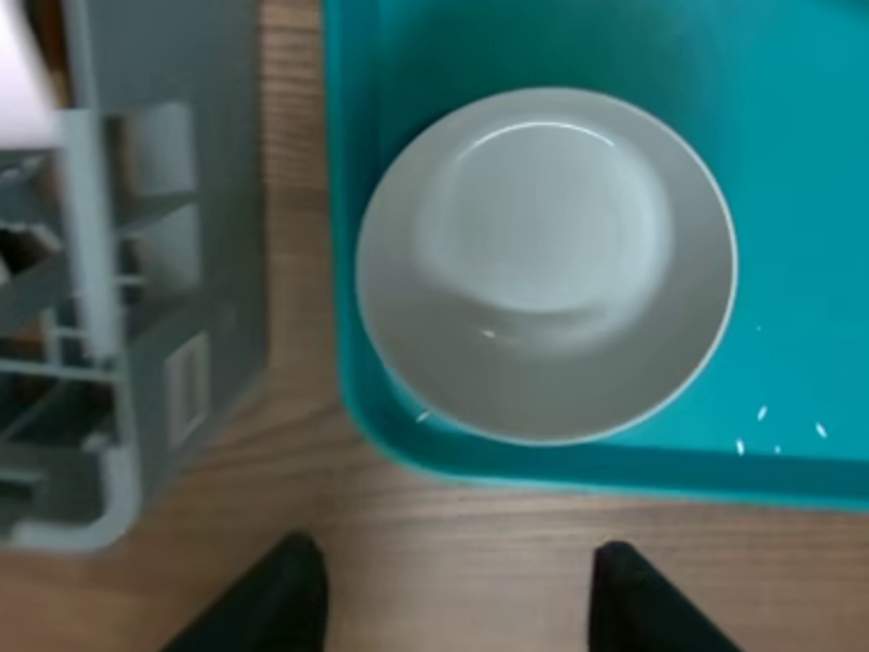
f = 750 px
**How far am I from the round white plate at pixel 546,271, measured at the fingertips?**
0.195 m

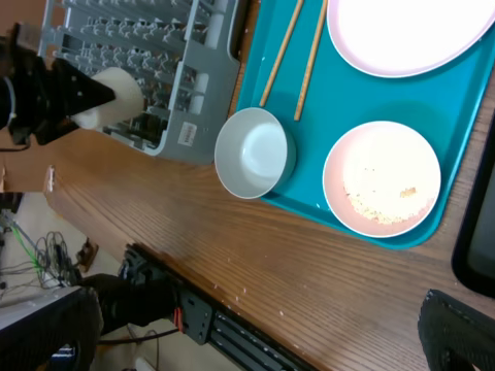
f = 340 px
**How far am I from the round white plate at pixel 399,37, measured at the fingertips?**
0.381 m

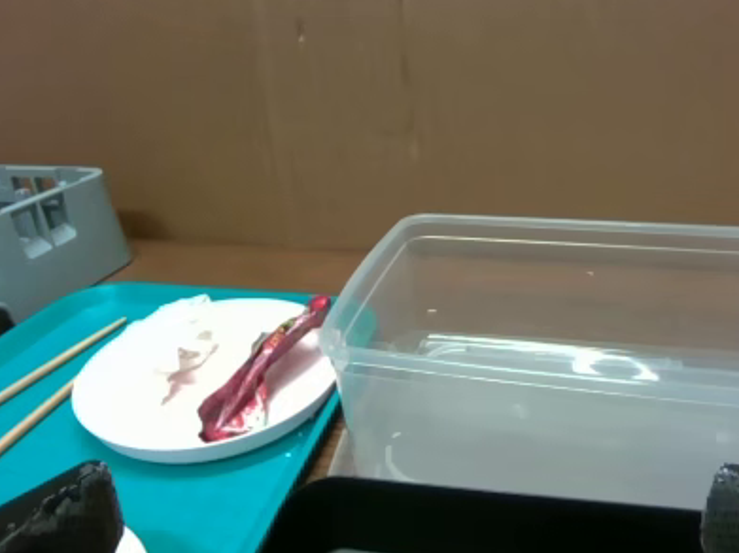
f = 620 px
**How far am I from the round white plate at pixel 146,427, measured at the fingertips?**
0.359 m

